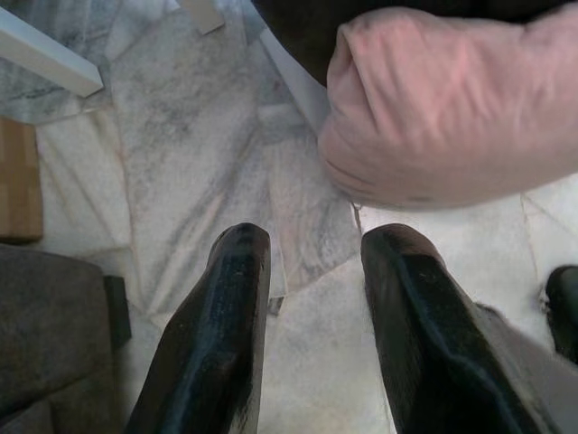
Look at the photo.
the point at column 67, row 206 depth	769 mm.
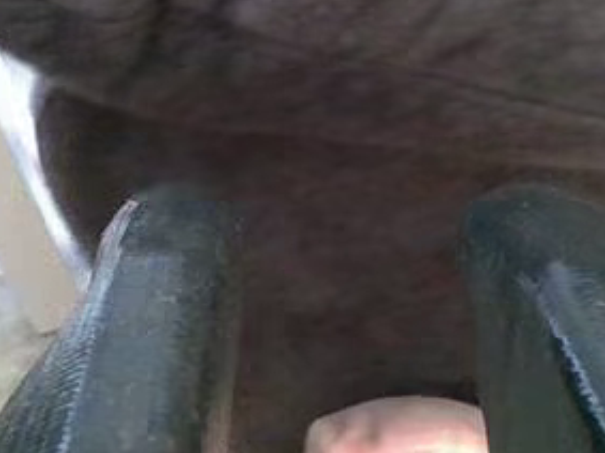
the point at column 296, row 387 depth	385 mm.
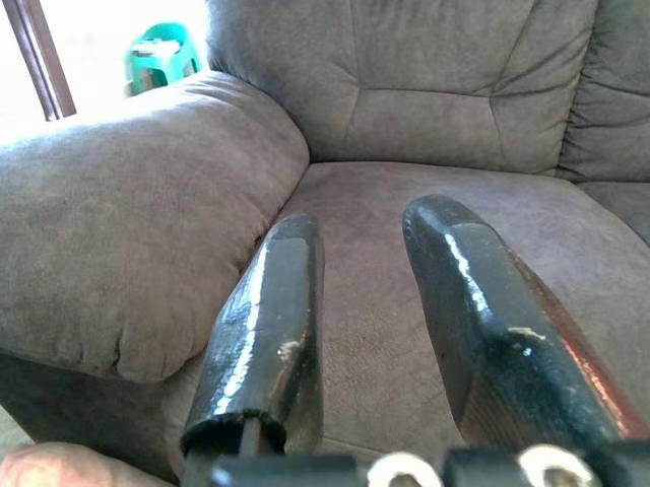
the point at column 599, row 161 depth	705 mm.
